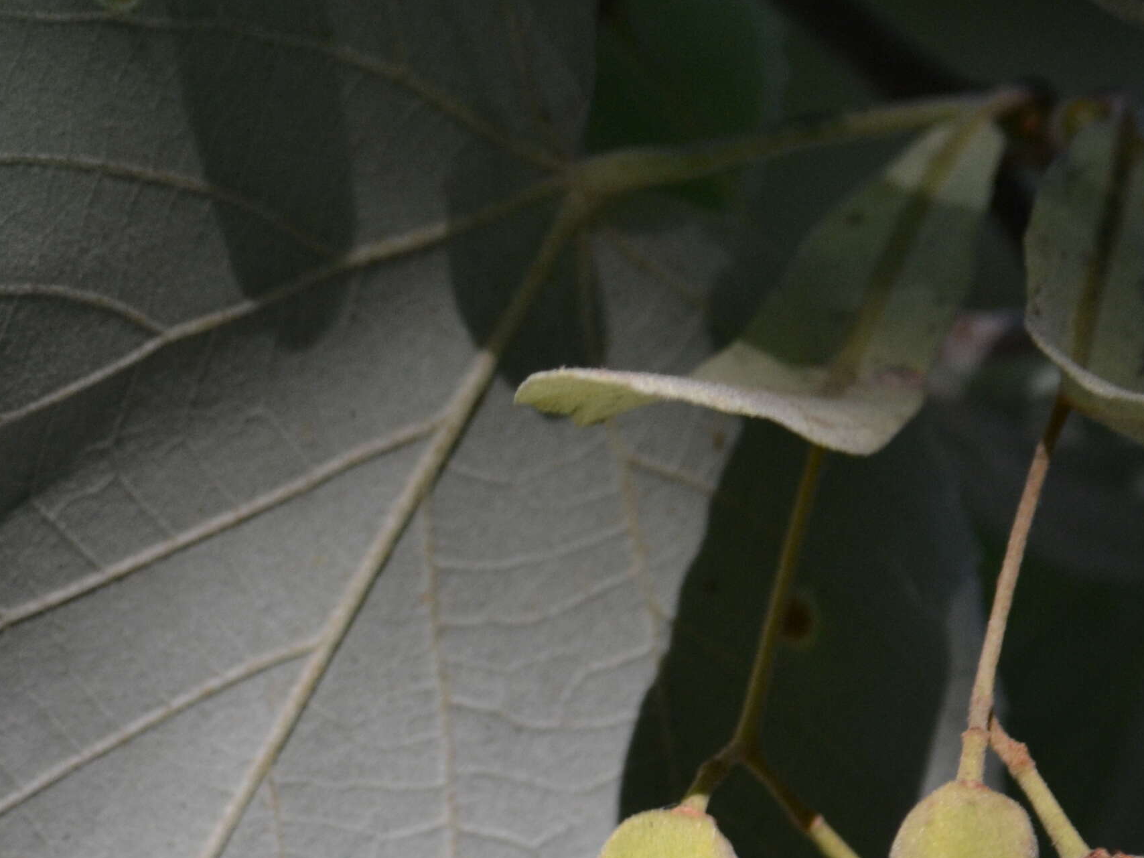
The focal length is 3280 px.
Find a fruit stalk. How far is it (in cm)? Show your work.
Location: (1005, 594)
Endpoints: (961, 776), (1060, 396)
Size in the image = sqrt((1060 - 961)^2 + (776 - 396)^2) = 393 px
Physical size: about 1.5 cm
Depth = focal length * physical size / size in the image = 3280 * 1.5 / 393 = 12.5 cm
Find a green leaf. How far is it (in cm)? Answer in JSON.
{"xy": [183, 615], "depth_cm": 14.6}
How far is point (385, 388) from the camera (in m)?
0.15
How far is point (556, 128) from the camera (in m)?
0.15
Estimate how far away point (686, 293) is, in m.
0.15
